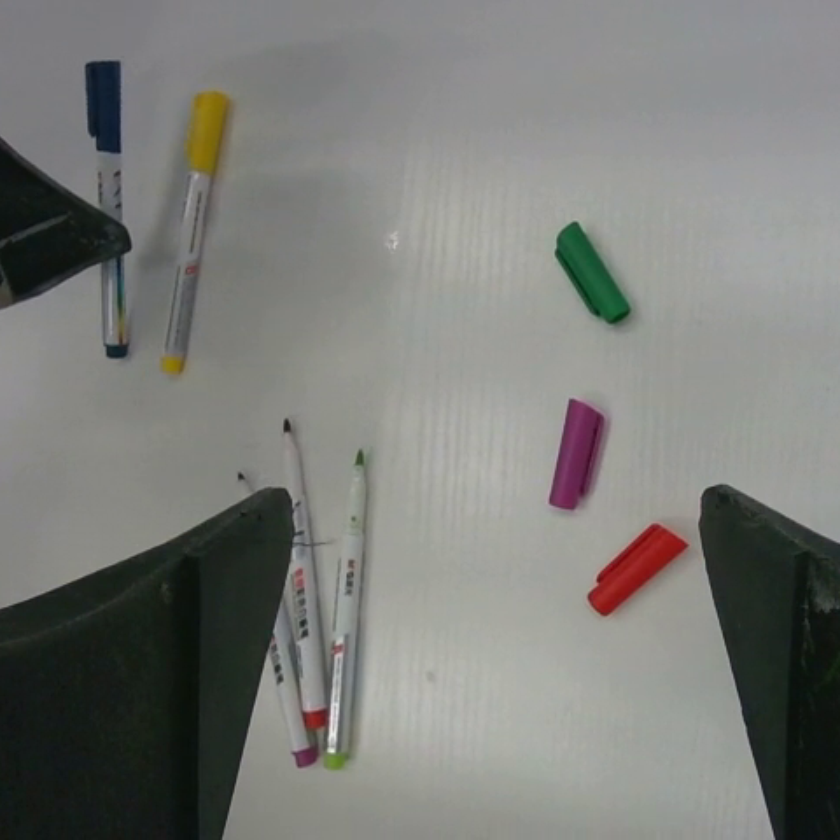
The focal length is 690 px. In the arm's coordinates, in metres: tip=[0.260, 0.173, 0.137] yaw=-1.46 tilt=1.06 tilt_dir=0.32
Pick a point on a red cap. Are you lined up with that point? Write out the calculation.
Red cap: pixel (657, 546)
Where the gripper would land if it went straight down: (613, 507)
Offset right in the image ~ 0.018 m
Offset up in the image ~ -0.014 m
Image right, in the arm's axes = (cos(yaw), sin(yaw)) = (cos(-1.46), sin(-1.46)) = (0.111, -0.994)
Image up, in the arm's axes = (-sin(yaw), cos(yaw)) = (0.994, 0.111)
Move = offset right * image right + offset up * image up = 0.018 * (0.111, -0.994) + (-0.014) * (0.994, 0.111) = (-0.012, -0.019) m
Target = tip + move = (0.260, 0.173) + (-0.012, -0.019) = (0.248, 0.154) m
Length of the move = sqrt((-0.012)**2 + (-0.019)**2) = 0.022 m
Lined up (within 0.02 m)? 0.022 >= 0.02, so no
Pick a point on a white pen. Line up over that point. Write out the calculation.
White pen: pixel (345, 616)
Where the gripper would land if it went straight down: (613, 507)
Offset right in the image ~ -0.114 m
Offset up in the image ~ -0.045 m
Image right, in the arm's axes = (cos(yaw), sin(yaw)) = (cos(-1.46), sin(-1.46)) = (0.111, -0.994)
Image up, in the arm's axes = (-sin(yaw), cos(yaw)) = (0.994, 0.111)
Move = offset right * image right + offset up * image up = -0.114 * (0.111, -0.994) + (-0.045) * (0.994, 0.111) = (-0.057, 0.108) m
Target = tip + move = (0.260, 0.173) + (-0.057, 0.108) = (0.203, 0.281) m
Length of the move = sqrt((-0.057)**2 + 0.108**2) = 0.122 m
Lined up already (within 0.02 m)? 0.122 >= 0.02, so no
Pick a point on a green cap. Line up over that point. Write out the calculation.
Green cap: pixel (587, 272)
Where the gripper would land if it went straight down: (613, 507)
Offset right in the image ~ -0.005 m
Offset up in the image ~ 0.090 m
Image right, in the arm's axes = (cos(yaw), sin(yaw)) = (cos(-1.46), sin(-1.46)) = (0.111, -0.994)
Image up, in the arm's axes = (-sin(yaw), cos(yaw)) = (0.994, 0.111)
Move = offset right * image right + offset up * image up = -0.005 * (0.111, -0.994) + 0.090 * (0.994, 0.111) = (0.089, 0.015) m
Target = tip + move = (0.260, 0.173) + (0.089, 0.015) = (0.349, 0.188) m
Length of the move = sqrt(0.089**2 + 0.015**2) = 0.090 m
Lined up already (within 0.02 m)? 0.090 >= 0.02, so no
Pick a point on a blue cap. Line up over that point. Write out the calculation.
Blue cap: pixel (100, 74)
Where the gripper would land if it went straight down: (613, 507)
Offset right in the image ~ -0.217 m
Offset up in the image ~ 0.197 m
Image right, in the arm's axes = (cos(yaw), sin(yaw)) = (cos(-1.46), sin(-1.46)) = (0.111, -0.994)
Image up, in the arm's axes = (-sin(yaw), cos(yaw)) = (0.994, 0.111)
Move = offset right * image right + offset up * image up = -0.217 * (0.111, -0.994) + 0.197 * (0.994, 0.111) = (0.172, 0.238) m
Target = tip + move = (0.260, 0.173) + (0.172, 0.238) = (0.432, 0.411) m
Length of the move = sqrt(0.172**2 + 0.238**2) = 0.294 m
Lined up already (within 0.02 m)? 0.294 >= 0.02, so no
